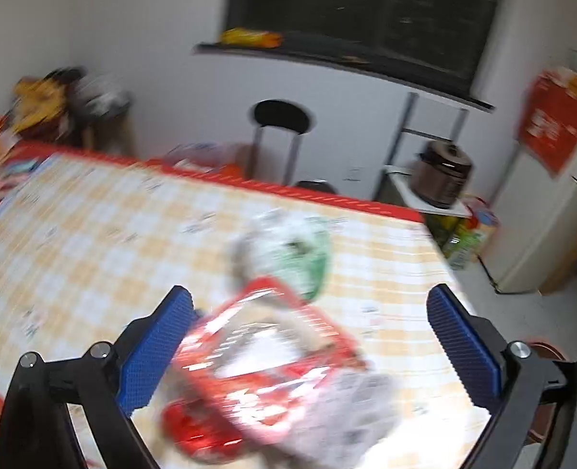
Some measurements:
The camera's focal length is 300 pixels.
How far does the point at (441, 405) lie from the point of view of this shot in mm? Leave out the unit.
336
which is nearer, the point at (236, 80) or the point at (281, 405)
point at (281, 405)
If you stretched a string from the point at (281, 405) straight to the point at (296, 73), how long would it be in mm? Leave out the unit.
1302
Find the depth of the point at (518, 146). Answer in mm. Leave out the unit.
1424
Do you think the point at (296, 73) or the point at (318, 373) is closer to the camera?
point at (318, 373)
